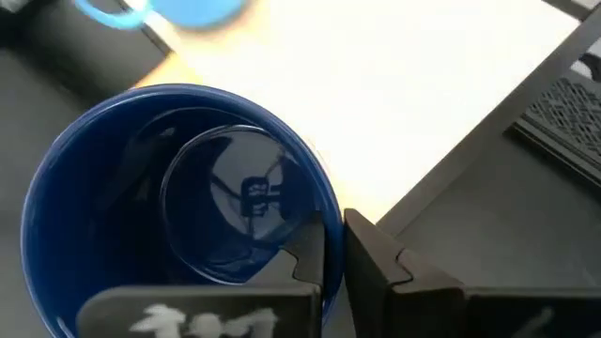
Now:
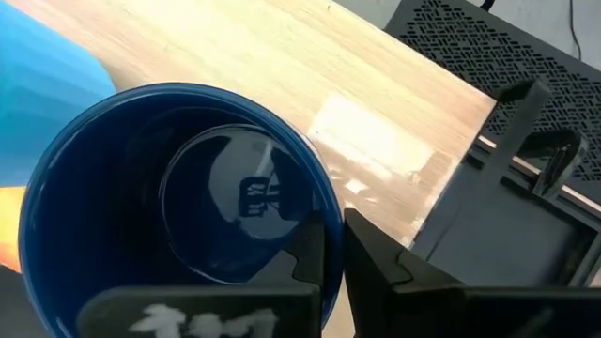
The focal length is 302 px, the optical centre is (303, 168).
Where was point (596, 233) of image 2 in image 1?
out of view
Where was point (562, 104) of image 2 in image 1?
out of view
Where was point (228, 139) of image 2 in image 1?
moved
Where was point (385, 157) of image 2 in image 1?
[455, 68]
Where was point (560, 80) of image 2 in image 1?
out of view
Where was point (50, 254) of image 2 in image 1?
on the gripper
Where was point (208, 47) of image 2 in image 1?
out of view
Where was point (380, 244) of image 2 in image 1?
on the gripper
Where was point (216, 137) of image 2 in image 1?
moved
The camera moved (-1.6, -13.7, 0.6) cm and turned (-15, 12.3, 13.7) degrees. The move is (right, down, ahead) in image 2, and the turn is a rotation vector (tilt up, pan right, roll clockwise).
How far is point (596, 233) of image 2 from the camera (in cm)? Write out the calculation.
In image 1: out of view, so can't triangulate
Estimated depth ≈ 32.8 cm
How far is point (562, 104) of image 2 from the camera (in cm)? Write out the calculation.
In image 1: out of view, so can't triangulate
Estimated depth ≈ 60.1 cm
